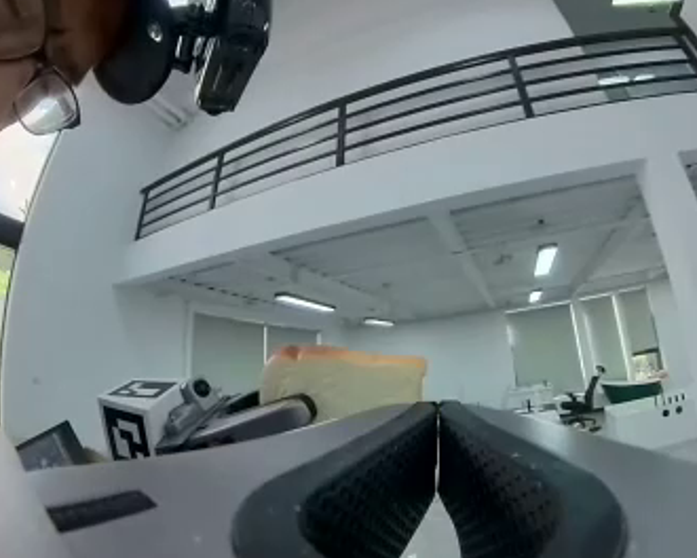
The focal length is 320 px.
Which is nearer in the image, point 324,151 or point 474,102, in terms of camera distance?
point 474,102

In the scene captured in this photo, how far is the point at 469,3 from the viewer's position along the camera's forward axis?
2.446 metres

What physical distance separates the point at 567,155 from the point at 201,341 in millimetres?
5130

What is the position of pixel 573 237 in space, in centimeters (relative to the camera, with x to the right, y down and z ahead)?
(260.3, -45.6, 310.0)

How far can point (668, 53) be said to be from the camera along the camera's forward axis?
135.8 centimetres

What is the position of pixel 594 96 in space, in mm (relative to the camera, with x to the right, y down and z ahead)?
(1758, -1365, 1669)

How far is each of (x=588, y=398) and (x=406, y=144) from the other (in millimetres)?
5801

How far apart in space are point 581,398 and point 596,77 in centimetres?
584.9

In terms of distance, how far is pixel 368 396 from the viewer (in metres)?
0.253

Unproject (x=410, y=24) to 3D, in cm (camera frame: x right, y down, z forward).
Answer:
(52.0, -268.2, 273.9)

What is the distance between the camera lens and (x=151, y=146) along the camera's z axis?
13.982ft

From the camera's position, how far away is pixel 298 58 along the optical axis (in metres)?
3.432

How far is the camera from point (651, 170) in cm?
124.8

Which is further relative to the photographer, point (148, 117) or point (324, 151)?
point (148, 117)

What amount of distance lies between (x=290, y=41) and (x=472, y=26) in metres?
2.335

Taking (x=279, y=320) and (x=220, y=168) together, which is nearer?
(x=220, y=168)

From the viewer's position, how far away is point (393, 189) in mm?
2060

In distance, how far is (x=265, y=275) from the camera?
13.713 ft

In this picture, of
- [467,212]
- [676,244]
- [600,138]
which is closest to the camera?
[676,244]

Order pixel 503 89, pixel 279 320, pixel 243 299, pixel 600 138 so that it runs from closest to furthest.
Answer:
pixel 600 138
pixel 503 89
pixel 243 299
pixel 279 320

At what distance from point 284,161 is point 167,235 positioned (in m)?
1.481

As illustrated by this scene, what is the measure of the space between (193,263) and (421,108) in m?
2.455

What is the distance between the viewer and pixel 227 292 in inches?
198.92
